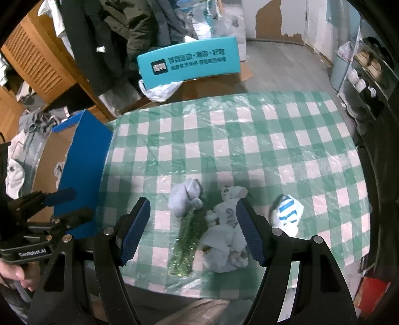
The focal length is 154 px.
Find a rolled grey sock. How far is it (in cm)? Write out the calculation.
Location: (185, 198)
Edge pixels: (178, 183), (190, 209)
Apparent size = √((190 − 178)² + (209 − 183)²) = 29 px
Physical size ≈ 4.6 cm
Depth = focal length × physical size ÷ apparent size = 154 × 4.6 ÷ 29 = 24.4 cm
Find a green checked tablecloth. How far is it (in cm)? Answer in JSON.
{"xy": [250, 130], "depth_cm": 29.7}
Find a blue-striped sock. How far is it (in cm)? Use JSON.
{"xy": [287, 215], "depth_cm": 17.9}
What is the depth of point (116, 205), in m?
0.28
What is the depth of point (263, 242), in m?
0.07
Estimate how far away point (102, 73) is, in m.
0.49
